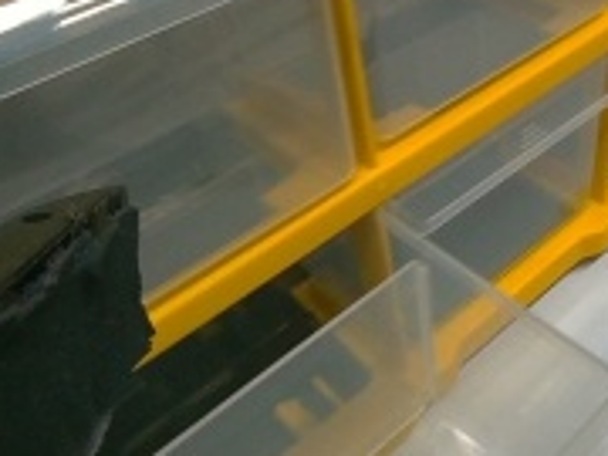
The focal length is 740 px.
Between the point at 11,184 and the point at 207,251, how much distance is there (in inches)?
2.02

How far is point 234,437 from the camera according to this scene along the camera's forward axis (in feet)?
0.646

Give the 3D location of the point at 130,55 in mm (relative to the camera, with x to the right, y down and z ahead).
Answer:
(-34, -35, 153)

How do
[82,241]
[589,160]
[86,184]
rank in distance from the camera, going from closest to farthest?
[82,241] → [86,184] → [589,160]

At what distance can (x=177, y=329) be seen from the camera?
19.2 centimetres

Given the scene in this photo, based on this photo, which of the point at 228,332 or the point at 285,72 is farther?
the point at 228,332

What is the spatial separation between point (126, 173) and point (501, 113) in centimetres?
12.3

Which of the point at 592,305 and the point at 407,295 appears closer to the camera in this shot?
the point at 407,295

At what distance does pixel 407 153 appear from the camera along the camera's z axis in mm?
214

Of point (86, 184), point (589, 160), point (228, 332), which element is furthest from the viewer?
point (589, 160)

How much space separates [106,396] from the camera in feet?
0.282

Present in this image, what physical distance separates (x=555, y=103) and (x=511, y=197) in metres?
0.041

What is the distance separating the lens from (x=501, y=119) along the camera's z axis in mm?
231

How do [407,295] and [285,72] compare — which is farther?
[407,295]

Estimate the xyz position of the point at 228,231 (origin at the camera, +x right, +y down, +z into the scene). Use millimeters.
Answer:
(-18, 1, 191)

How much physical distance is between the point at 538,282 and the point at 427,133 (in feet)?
0.364

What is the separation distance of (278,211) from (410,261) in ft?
0.141

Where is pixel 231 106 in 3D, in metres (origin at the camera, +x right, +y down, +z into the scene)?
(-0.016, -0.028, 0.175)

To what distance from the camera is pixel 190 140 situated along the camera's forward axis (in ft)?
0.565

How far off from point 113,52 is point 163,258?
0.053m

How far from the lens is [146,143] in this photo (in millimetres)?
166

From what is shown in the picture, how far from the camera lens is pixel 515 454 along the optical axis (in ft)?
0.869

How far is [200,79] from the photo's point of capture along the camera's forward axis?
0.166m
